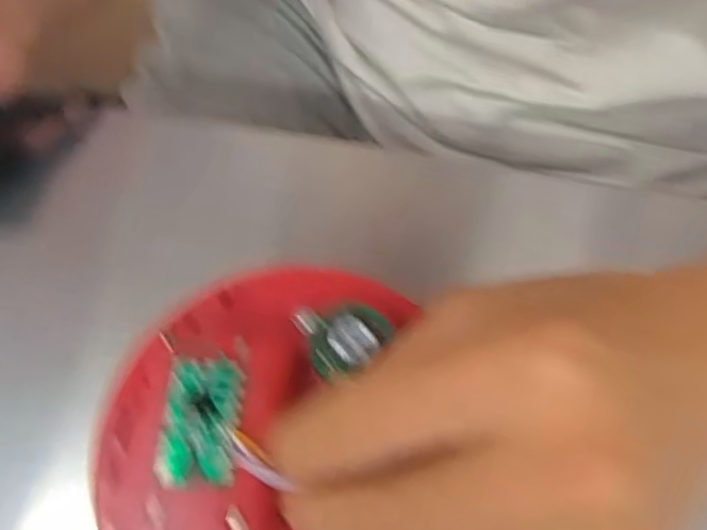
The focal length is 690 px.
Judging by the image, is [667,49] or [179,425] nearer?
[179,425]

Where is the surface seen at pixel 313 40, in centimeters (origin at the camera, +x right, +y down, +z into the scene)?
(-2.5, -13.8, 42.5)

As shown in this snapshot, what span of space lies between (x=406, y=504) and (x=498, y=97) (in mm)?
259

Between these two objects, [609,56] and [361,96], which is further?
[361,96]

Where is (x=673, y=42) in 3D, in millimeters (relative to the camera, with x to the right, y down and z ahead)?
(144, -100, 310)

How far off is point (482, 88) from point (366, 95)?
3.26 inches

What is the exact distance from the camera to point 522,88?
35.8cm

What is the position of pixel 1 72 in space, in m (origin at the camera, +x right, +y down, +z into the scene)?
(-0.135, -0.073, 0.263)

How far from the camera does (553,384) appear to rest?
14.8 centimetres

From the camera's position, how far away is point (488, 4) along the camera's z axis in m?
0.33

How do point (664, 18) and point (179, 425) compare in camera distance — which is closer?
point (179, 425)

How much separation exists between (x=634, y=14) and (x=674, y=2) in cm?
1.8

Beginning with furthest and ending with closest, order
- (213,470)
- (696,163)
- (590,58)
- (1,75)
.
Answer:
1. (696,163)
2. (590,58)
3. (1,75)
4. (213,470)

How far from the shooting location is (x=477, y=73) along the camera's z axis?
1.182ft

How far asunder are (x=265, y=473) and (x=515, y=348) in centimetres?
8.7

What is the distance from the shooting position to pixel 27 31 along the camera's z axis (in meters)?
0.27

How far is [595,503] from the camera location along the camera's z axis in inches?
5.77

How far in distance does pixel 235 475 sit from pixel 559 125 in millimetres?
256

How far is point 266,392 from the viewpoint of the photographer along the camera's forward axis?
0.691 feet

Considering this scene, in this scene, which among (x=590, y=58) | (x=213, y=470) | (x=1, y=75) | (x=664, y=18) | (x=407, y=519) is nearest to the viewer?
(x=407, y=519)

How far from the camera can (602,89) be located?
1.128 ft

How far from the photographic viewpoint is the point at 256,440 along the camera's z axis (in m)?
0.20

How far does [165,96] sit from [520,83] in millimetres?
214
